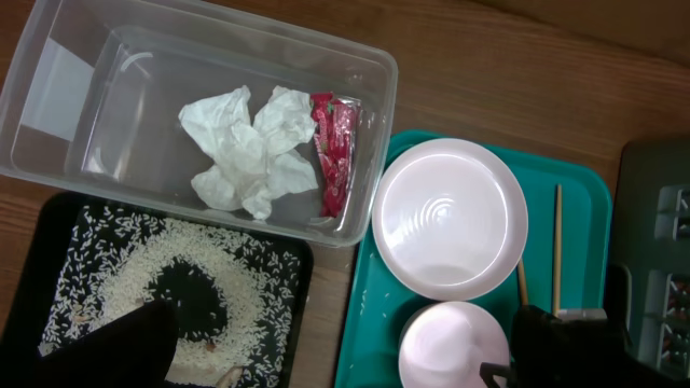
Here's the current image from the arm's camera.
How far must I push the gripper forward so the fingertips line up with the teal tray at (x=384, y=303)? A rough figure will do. 9 inches
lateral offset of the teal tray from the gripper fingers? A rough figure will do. Right by 2 inches
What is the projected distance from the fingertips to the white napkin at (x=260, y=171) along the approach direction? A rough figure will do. 10 inches
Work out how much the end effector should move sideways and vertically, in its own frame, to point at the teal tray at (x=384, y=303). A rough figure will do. Right by 2 inches, down by 9 inches
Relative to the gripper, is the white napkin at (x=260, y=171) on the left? Yes
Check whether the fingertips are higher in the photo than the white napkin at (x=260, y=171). No
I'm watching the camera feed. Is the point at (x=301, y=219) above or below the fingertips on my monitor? Above
